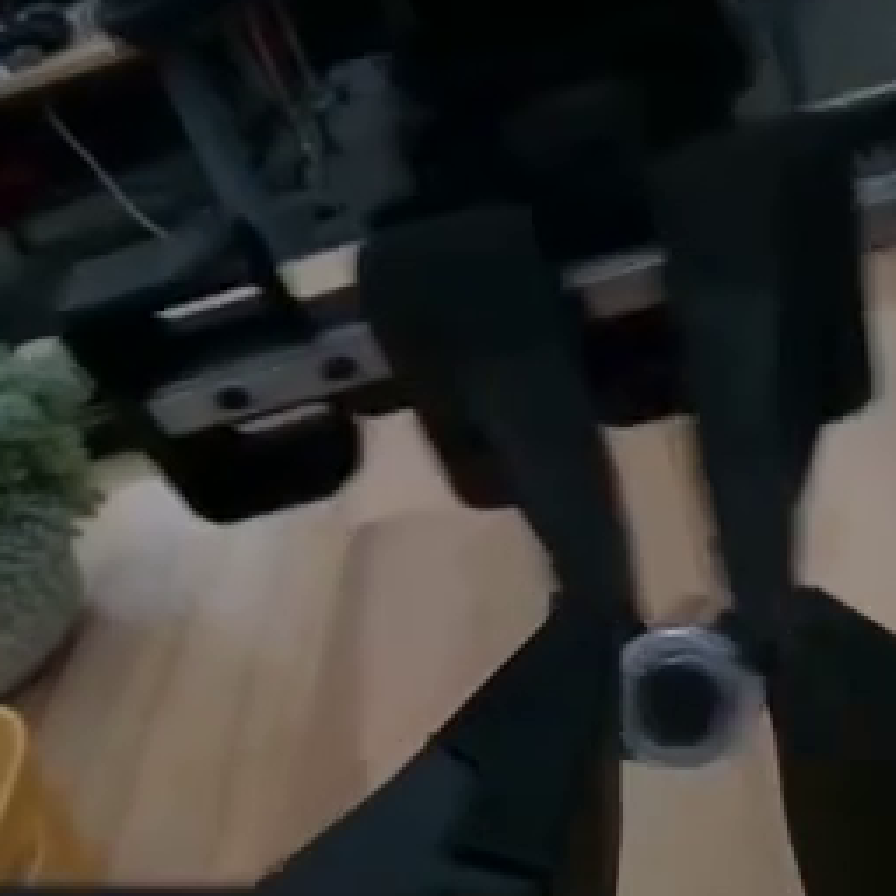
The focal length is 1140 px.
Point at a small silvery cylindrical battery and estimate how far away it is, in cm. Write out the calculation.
Position in the image: (691, 680)
Endpoints: (693, 628), (693, 764)
Size in pixels = 764 - 628 = 136 px
Real size ≈ 1.4 cm
Distance = focal length * real size / size in pixels = 1140 * 1.4 / 136 = 11.7 cm
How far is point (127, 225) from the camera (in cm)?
321.1
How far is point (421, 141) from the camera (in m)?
0.187
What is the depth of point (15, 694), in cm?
43.1
